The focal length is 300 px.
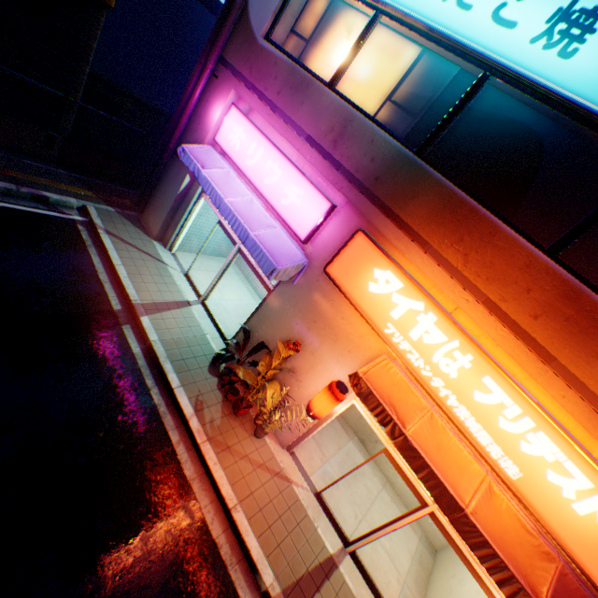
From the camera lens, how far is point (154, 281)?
895cm

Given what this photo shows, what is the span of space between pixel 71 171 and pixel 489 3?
475 inches

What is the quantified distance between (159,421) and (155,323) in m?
2.60

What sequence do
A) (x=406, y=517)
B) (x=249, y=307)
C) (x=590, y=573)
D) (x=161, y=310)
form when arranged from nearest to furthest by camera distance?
(x=590, y=573)
(x=406, y=517)
(x=161, y=310)
(x=249, y=307)

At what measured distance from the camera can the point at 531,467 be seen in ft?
15.1

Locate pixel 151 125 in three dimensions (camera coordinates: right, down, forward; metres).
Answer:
(-11.29, -13.30, 22.94)

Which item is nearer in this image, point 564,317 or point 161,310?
point 564,317

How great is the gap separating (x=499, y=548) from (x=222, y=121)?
11.0 meters

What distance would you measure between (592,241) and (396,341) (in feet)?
11.0

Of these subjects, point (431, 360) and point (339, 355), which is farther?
point (339, 355)

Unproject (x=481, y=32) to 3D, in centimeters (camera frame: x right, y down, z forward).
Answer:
(292, -426, 478)

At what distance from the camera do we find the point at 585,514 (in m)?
4.25

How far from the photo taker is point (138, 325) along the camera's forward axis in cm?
769

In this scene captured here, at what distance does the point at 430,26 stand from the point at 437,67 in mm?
784

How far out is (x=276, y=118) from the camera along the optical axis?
7285mm

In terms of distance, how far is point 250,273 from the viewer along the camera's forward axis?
487 inches

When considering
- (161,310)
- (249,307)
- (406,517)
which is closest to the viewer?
(406,517)

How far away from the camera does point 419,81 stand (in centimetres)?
600

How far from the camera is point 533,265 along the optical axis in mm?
4484

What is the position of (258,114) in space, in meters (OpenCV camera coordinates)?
(-1.13, -5.14, 8.33)

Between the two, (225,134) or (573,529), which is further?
(225,134)

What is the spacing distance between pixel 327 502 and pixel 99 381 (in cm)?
579

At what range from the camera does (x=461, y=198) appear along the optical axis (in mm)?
5031
